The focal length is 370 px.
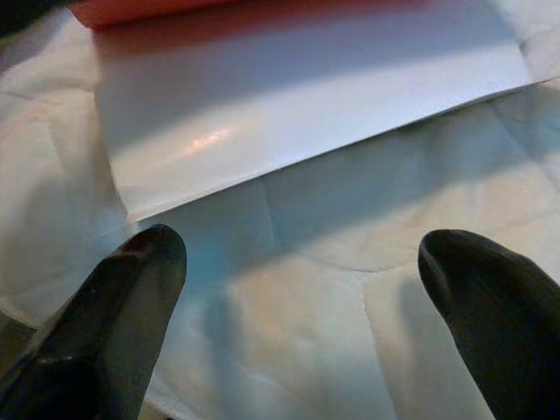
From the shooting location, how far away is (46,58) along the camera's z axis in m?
0.19

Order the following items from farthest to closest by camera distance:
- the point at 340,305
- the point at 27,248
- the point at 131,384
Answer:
the point at 27,248
the point at 340,305
the point at 131,384

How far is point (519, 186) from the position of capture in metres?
0.14

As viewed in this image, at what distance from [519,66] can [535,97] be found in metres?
0.01

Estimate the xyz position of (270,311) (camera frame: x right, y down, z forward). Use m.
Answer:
(-0.004, 0.038, 0.135)

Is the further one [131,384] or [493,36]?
[493,36]

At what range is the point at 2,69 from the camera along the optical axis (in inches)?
6.83

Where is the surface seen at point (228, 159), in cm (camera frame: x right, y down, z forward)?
(-1.8, -1.8, 12.8)

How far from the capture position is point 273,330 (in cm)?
13.2

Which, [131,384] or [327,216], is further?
[327,216]

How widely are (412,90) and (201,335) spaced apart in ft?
0.41

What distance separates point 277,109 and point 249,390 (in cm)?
10.3

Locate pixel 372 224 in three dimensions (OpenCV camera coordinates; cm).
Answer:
(3.6, 0.6, 14.3)

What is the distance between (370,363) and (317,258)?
0.04 metres

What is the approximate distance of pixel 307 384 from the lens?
0.12m

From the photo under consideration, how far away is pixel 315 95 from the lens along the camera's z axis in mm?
135

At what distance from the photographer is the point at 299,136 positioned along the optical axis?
0.13m

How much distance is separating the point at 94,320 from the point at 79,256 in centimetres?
11.0

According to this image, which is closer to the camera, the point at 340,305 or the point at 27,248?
the point at 340,305

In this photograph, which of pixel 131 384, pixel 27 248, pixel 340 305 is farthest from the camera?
pixel 27 248

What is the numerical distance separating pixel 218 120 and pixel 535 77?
135 millimetres

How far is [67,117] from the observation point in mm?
173

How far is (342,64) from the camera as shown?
142mm
